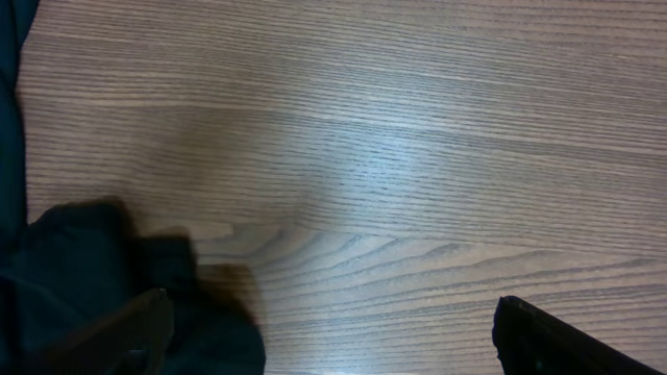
[request] Tell me the sideways offset of the cloth at (77, 261) relative to the end effector. Answer in m.
[reply] left by 0.172 m
[request] If we only count the gripper's forward direction, how far is the cloth at (77, 261) from the fingertips? Answer in m.
[reply] 0.109 m
